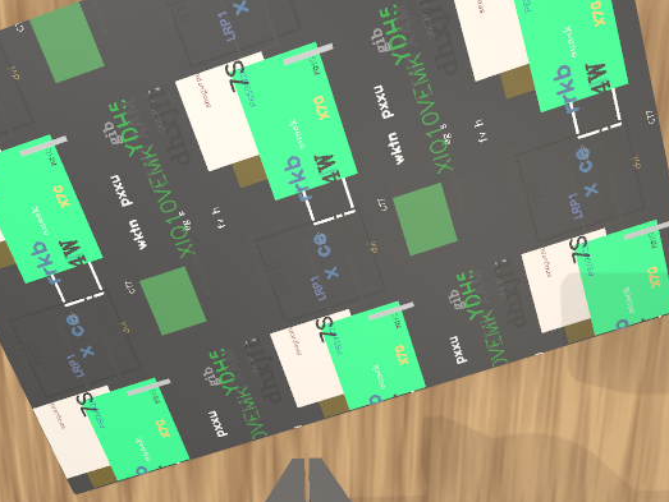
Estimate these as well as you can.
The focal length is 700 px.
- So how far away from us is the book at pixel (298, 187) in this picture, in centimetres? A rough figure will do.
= 20
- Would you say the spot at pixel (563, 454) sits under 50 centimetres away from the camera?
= Yes
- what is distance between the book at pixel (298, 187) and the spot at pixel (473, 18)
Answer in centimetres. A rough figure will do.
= 7
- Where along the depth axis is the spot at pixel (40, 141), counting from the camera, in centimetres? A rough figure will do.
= 20
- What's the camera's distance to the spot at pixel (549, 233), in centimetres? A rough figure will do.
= 21
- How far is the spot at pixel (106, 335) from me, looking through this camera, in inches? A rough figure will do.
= 8
